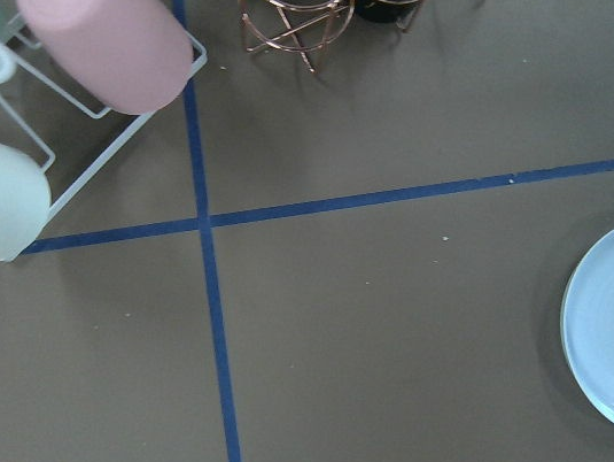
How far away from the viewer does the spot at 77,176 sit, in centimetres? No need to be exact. 43
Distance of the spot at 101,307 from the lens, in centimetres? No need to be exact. 42
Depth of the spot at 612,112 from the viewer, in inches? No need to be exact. 19
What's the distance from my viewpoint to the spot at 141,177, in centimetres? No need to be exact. 43
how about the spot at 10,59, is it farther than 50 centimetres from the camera no
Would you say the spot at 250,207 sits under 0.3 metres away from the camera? no
